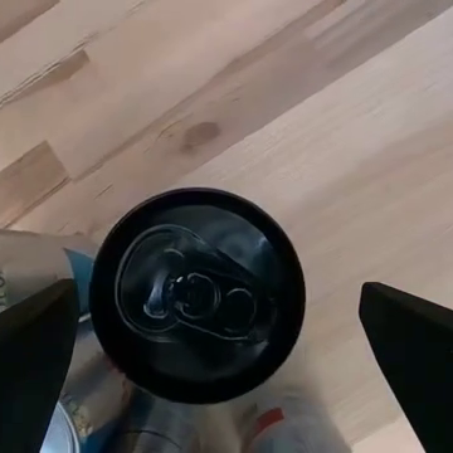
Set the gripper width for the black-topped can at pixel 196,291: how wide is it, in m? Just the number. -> 0.054
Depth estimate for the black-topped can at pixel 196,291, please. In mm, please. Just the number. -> 104
